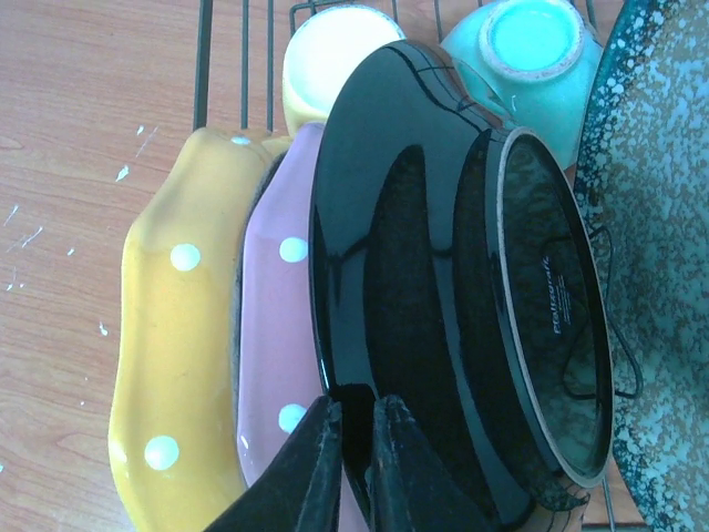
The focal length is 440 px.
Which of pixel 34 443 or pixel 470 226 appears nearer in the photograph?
pixel 470 226

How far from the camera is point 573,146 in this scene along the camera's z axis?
0.240m

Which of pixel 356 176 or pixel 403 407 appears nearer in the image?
pixel 403 407

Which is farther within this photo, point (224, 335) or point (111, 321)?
point (111, 321)

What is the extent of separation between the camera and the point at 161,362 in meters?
0.099

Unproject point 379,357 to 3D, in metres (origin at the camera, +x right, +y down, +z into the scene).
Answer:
(0.006, 0.022, 0.101)

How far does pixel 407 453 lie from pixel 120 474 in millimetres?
67

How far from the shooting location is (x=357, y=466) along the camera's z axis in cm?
9.0

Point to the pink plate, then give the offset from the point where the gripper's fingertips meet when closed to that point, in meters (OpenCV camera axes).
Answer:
[277,333], offset (-0.020, -0.016, 0.007)

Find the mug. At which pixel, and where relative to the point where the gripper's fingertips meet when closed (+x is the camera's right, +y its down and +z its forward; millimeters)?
(332, 50), offset (-11, -129, 100)

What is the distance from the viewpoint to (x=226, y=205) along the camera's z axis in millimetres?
119

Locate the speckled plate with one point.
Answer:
(665,222)

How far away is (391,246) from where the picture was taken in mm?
113

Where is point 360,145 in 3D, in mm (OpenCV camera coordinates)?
(2, -32, 119)

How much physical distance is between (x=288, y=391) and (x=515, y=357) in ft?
0.186

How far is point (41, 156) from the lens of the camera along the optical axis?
1.154 feet

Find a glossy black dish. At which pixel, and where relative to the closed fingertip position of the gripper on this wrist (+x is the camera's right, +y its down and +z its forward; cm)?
(443,299), offset (2.2, -2.3, 2.0)

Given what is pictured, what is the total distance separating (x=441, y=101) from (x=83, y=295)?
0.981 feet

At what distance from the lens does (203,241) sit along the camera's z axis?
0.358 feet

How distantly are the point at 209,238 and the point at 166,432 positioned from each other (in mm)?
47

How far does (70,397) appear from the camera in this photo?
301 mm
